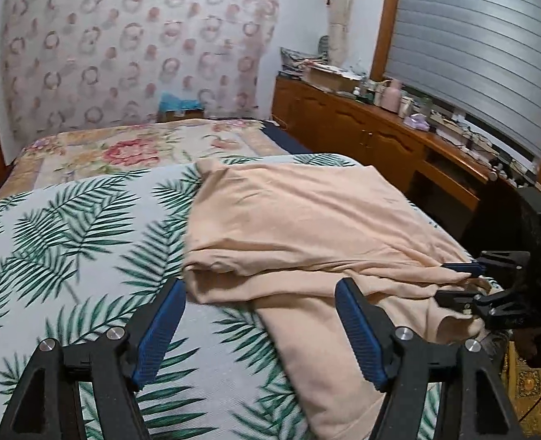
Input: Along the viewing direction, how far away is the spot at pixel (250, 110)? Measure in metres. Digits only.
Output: 2.118
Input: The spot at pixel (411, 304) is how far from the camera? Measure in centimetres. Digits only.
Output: 19.7
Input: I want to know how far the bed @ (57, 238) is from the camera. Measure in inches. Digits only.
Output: 8.1
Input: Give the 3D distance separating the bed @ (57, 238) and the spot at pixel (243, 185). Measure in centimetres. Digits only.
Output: 23.0
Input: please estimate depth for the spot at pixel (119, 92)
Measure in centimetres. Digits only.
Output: 149.1
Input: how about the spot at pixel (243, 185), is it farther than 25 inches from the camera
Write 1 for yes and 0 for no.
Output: 0
